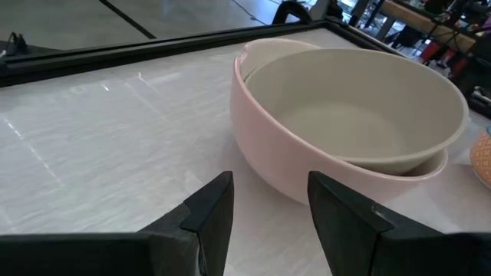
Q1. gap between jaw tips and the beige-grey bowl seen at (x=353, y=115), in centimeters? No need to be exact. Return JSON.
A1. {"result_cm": 18}

